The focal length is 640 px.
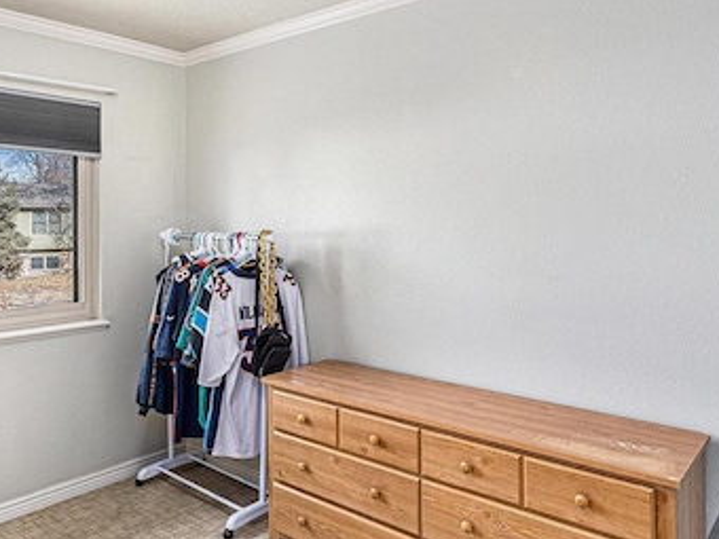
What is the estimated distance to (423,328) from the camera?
284cm

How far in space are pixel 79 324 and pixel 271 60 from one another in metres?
1.73

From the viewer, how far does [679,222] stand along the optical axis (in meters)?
2.25

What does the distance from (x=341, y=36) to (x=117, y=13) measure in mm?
1094

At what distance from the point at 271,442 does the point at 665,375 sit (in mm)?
1512

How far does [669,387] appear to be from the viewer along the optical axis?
2.29 metres

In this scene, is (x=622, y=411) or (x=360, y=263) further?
(x=360, y=263)

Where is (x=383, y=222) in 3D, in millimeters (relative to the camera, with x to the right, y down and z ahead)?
(95, -215, 2919)

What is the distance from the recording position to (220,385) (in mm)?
3040

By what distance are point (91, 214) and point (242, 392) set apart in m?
1.28

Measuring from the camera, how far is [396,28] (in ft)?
9.27

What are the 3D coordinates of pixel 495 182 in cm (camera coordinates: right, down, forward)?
(52, -35, 261)

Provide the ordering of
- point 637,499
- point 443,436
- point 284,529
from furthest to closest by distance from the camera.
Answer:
point 284,529 → point 443,436 → point 637,499

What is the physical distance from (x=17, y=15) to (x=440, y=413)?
263 cm

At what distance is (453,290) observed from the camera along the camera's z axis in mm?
2740

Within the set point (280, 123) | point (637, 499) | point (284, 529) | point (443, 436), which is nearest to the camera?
point (637, 499)

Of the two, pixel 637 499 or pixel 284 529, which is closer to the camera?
pixel 637 499

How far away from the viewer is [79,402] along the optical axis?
3.25m

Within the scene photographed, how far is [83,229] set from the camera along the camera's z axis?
10.8 ft

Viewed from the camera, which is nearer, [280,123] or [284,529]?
[284,529]

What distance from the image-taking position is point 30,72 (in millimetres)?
2925

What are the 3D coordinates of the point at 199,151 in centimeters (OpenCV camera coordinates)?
(-96, -71, 366)

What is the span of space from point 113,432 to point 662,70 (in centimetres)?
307
